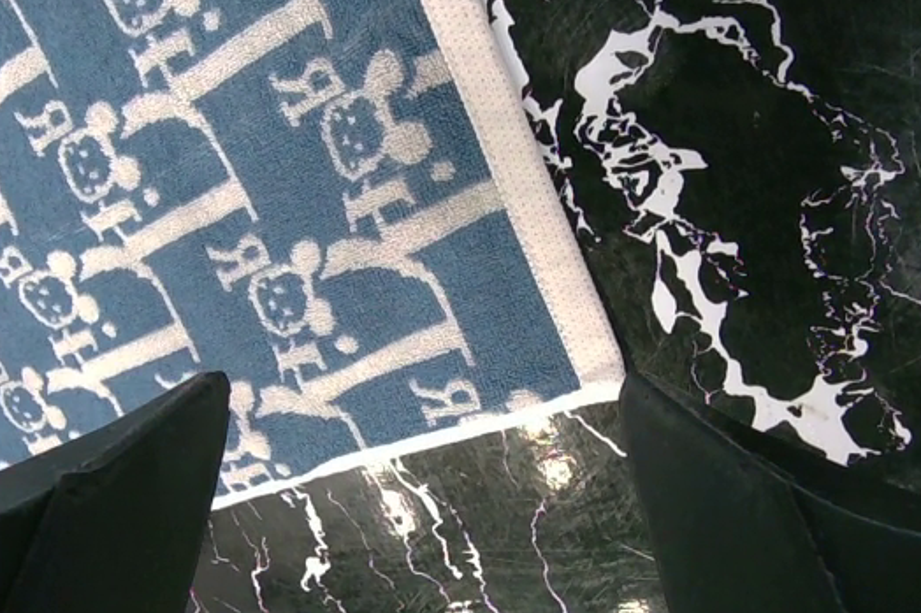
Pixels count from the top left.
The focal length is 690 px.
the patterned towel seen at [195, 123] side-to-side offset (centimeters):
left: 7.8
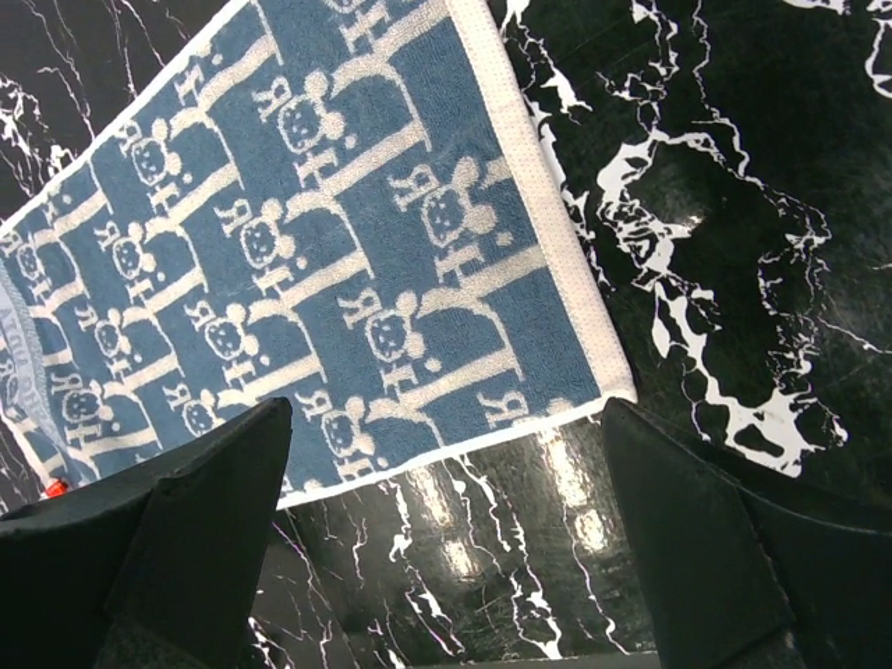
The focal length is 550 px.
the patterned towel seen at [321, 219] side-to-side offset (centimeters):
left: 6.4
